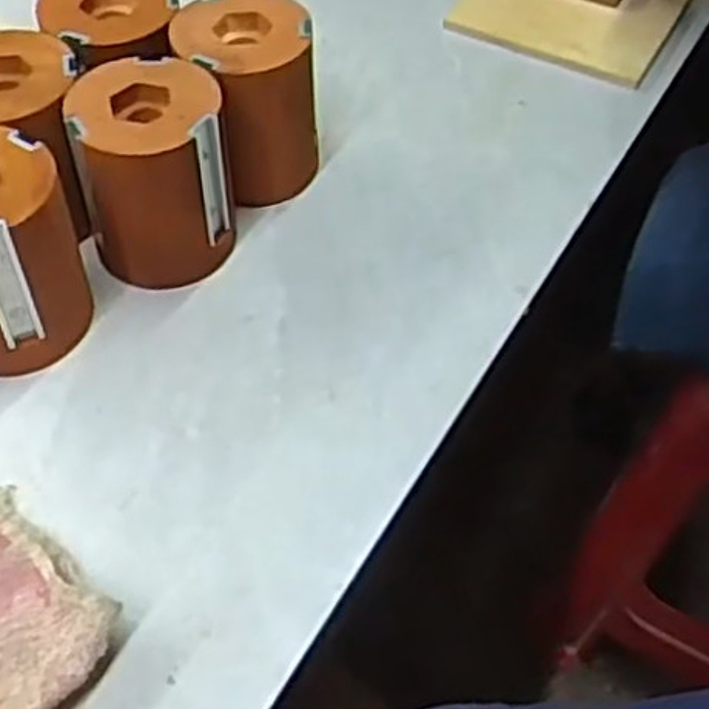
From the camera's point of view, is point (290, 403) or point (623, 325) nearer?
point (290, 403)

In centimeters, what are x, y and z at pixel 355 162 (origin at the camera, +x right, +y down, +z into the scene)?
(0.1, -11.9, 62.8)

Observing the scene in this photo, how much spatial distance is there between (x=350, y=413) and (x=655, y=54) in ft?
1.161

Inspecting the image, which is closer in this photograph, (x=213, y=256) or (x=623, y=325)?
(x=213, y=256)

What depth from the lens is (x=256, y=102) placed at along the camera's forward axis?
533 millimetres

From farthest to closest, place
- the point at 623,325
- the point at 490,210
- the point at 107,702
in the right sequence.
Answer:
the point at 623,325 → the point at 490,210 → the point at 107,702

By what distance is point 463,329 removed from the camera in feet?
1.777

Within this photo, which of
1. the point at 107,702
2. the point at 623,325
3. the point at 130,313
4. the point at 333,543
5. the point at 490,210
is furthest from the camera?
the point at 623,325

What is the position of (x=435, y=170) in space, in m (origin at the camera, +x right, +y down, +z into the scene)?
(0.050, -0.114, 0.624)

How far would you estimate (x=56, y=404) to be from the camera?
515 millimetres

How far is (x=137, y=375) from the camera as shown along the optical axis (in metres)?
0.522

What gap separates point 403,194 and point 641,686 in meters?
0.724

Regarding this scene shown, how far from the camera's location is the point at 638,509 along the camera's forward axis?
37.68 inches

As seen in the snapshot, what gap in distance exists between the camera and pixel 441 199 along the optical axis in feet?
2.000

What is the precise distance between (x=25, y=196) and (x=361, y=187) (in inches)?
8.53

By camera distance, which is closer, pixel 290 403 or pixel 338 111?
pixel 290 403

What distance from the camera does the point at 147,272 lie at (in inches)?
21.85

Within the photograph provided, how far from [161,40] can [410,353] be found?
0.708 feet

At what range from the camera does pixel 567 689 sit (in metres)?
1.159

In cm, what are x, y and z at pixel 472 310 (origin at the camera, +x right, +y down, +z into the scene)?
(6.4, -2.4, 55.1)

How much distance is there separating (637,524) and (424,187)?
49.4 centimetres

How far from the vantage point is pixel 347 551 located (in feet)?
1.542

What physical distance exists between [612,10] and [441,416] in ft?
1.191
